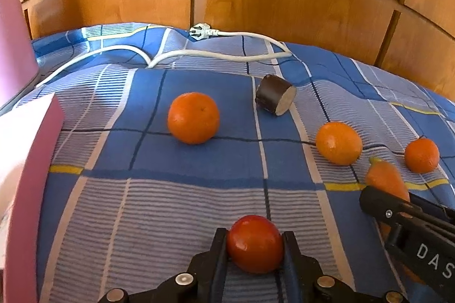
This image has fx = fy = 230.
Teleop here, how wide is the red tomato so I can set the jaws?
2.8 centimetres
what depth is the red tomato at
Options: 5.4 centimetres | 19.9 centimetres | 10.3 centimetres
10.3 centimetres
